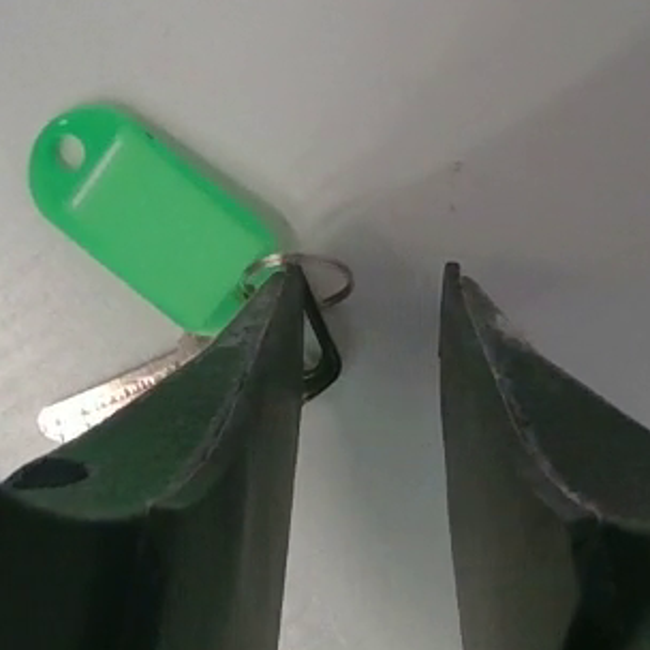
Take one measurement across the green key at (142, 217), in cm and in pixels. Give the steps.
Physical size: about 2.3 cm
Edge pixels: (105, 266), (187, 159)
Apparent size = sqrt((187 - 105)^2 + (266 - 159)^2) = 135 px
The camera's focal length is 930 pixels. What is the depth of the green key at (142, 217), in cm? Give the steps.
Distance from the camera = focal length * physical size / apparent size = 930 * 2.3 / 135 = 15.8 cm
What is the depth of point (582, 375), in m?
0.15
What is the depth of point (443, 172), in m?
0.16
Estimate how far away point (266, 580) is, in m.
0.10
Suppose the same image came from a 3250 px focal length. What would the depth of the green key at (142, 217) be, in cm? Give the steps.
Distance from the camera = focal length * physical size / apparent size = 3250 * 2.3 / 135 = 55.4 cm
